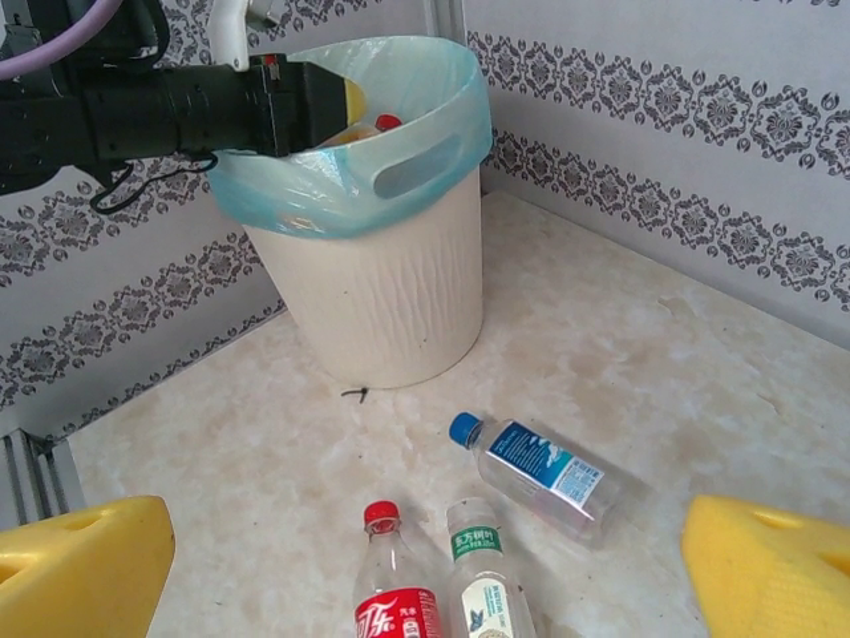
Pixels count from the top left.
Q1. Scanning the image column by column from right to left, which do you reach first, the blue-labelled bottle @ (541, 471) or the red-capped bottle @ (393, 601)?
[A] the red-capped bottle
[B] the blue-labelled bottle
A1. [B]

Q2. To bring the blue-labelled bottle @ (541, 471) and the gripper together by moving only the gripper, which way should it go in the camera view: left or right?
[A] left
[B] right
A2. [B]

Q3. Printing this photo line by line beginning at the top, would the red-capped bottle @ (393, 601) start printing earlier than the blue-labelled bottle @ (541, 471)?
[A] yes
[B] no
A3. [B]

